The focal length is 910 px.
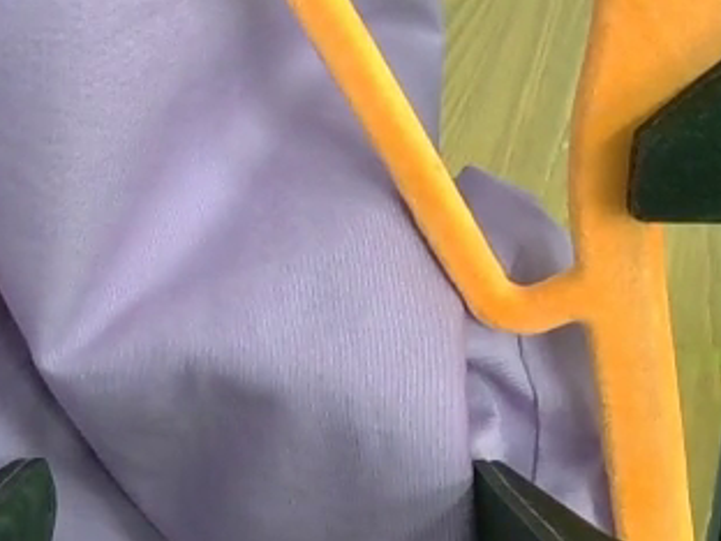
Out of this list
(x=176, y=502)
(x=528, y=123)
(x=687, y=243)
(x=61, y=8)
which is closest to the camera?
(x=61, y=8)

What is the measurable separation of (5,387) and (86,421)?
0.062 ft

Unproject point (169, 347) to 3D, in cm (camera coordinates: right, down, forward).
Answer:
(-2.8, 1.1, 13.0)

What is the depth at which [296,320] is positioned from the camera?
13.2cm

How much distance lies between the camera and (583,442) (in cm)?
15.3

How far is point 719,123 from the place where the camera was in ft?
0.379

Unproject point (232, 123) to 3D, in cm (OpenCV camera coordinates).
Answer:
(-2.0, -2.3, 14.4)

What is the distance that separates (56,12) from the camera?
12.1cm

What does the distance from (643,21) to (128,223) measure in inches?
2.91

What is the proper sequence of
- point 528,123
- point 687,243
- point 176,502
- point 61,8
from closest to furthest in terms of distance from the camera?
1. point 61,8
2. point 176,502
3. point 528,123
4. point 687,243

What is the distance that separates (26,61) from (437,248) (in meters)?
0.065

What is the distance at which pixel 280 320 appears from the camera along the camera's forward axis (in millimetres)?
132

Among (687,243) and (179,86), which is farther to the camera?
(687,243)

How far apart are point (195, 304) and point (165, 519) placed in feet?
0.130

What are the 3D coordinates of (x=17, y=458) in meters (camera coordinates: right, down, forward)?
(-0.055, 0.030, 0.139)

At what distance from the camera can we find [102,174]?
12.8cm

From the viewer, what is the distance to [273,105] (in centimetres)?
14.8

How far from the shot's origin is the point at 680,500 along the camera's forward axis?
14.8cm

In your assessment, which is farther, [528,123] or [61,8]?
[528,123]

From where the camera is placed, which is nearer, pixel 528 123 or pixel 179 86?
pixel 179 86

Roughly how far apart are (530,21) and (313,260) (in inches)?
7.41

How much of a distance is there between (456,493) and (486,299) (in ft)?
0.099

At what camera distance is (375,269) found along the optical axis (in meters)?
0.137
